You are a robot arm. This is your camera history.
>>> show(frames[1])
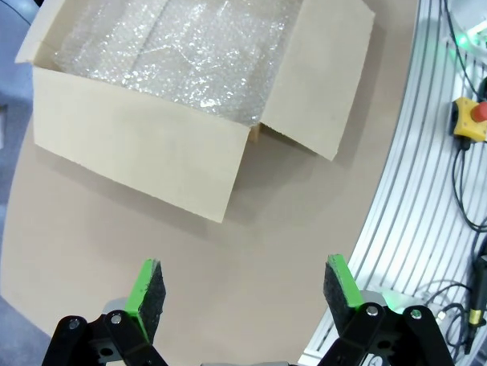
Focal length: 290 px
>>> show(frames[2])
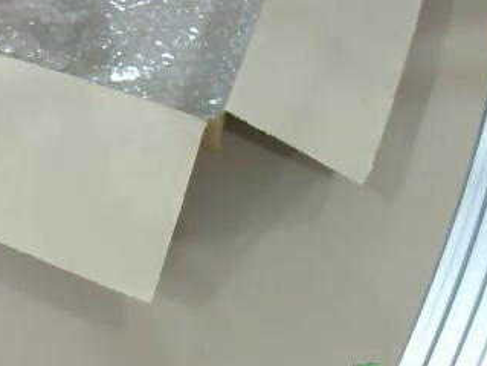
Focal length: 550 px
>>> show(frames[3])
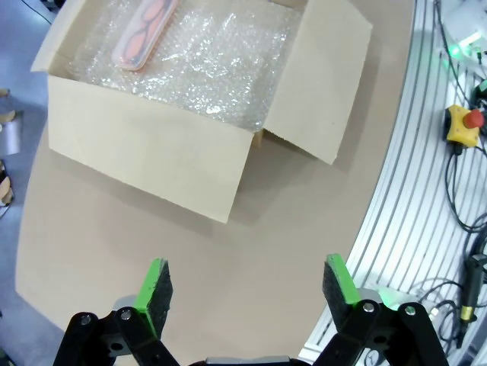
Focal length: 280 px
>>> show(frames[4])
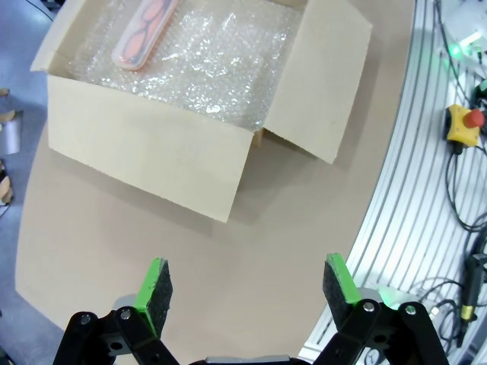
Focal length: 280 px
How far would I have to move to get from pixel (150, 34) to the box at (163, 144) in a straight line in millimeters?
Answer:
210 millimeters.
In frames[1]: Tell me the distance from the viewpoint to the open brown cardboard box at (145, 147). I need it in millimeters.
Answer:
341 millimeters.
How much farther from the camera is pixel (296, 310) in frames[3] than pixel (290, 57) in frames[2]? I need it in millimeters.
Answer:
81 millimeters.
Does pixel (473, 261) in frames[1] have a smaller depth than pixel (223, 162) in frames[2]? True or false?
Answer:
False.
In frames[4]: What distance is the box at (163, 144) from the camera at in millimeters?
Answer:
334 millimeters.
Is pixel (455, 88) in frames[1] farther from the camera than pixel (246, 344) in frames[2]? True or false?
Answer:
True.
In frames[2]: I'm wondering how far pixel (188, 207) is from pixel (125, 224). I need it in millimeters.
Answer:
77 millimeters.
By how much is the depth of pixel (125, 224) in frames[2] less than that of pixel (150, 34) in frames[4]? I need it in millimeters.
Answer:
53 millimeters.
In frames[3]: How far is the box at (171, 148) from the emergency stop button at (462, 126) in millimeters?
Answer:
600 millimeters.
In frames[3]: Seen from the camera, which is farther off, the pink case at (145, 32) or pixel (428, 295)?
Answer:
Pixel (428, 295).
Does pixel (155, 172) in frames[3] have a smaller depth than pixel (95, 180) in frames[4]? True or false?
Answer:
True.
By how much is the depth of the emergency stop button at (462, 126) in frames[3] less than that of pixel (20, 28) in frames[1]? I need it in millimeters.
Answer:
892 millimeters.
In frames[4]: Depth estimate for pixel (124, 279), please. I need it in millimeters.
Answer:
421 millimeters.
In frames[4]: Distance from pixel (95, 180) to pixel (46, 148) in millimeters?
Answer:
143 millimeters.
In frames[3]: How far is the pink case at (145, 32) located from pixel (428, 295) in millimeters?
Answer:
796 millimeters.
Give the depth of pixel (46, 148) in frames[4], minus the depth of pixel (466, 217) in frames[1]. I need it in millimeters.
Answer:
-79 millimeters.
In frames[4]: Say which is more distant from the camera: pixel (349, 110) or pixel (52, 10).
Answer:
Pixel (52, 10).
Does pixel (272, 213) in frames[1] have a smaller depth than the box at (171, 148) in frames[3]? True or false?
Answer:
False.
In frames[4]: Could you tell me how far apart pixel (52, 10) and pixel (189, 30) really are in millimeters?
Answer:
1851 millimeters.
